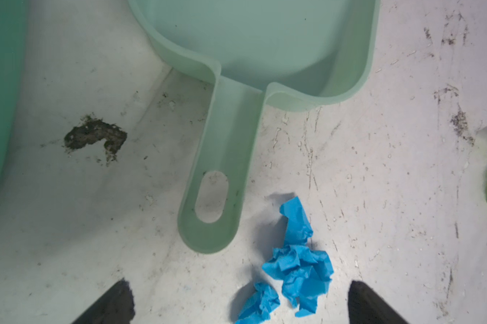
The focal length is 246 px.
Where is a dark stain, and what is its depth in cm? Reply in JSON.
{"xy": [97, 139], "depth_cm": 14.0}
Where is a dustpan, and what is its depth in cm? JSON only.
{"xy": [258, 18], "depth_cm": 16.0}
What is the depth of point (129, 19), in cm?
14.5
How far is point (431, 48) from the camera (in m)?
0.184
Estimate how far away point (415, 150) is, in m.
0.179
